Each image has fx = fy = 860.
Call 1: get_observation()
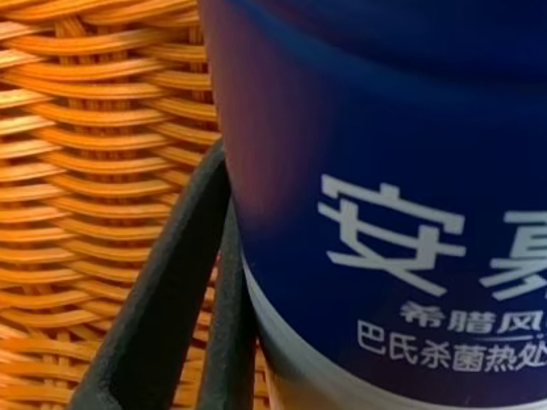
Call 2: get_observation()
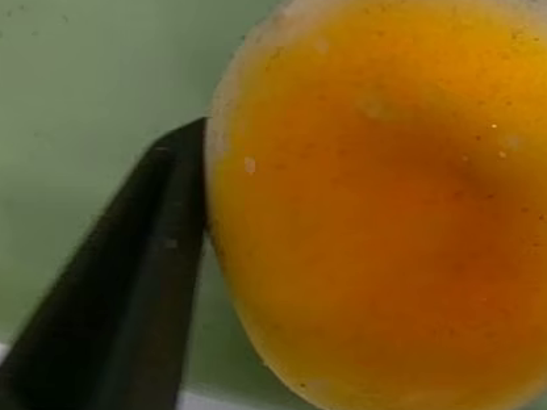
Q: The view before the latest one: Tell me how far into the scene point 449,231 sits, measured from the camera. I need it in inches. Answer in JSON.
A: {"result_in": 2.6}
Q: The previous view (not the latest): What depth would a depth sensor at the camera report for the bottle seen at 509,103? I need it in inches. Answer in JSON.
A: {"result_in": 2.2}
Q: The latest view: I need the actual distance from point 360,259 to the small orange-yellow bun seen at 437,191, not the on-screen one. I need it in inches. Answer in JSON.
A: {"result_in": 0.5}
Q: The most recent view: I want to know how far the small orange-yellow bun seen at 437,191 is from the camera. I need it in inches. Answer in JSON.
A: {"result_in": 4.0}
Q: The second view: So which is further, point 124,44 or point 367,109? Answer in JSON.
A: {"result": "point 124,44"}
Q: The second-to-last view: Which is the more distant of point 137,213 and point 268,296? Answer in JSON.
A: {"result": "point 137,213"}
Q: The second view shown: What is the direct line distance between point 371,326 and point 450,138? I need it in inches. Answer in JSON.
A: {"result_in": 1.0}
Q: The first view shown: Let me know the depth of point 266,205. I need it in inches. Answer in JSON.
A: {"result_in": 3.0}
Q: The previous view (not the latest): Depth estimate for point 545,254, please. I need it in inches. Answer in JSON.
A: {"result_in": 2.6}
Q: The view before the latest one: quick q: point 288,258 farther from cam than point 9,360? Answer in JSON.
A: {"result": false}
